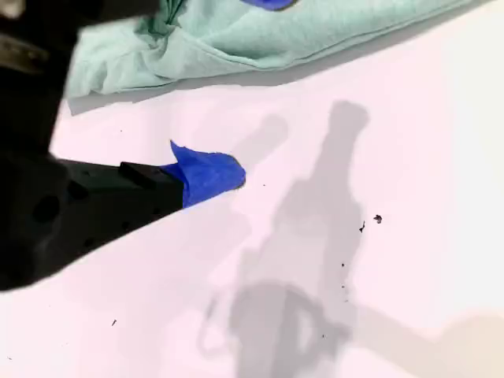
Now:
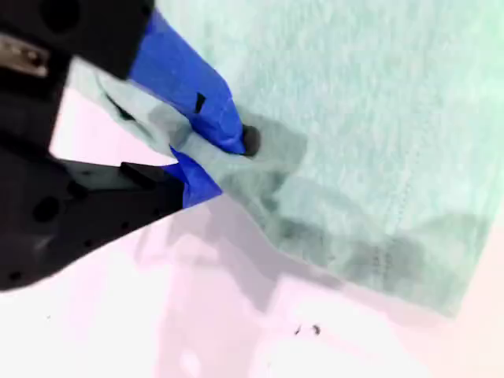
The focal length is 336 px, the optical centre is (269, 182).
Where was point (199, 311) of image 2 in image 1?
[267, 259]
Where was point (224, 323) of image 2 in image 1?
[290, 260]
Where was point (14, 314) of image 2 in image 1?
[83, 330]
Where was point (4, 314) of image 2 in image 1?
[71, 335]
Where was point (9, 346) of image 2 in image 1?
[80, 362]
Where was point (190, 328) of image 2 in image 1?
[261, 275]
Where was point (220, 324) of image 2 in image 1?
[286, 262]
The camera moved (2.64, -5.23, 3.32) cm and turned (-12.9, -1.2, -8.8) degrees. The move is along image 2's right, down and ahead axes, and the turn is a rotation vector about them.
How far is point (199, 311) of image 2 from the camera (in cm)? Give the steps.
In image 1: (267, 259)
Lens distortion: too large to triangulate
Estimated depth ≈ 13.4 cm
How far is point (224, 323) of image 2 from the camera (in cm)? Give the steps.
In image 1: (290, 260)
Lens distortion: too large to triangulate
Estimated depth ≈ 12.7 cm
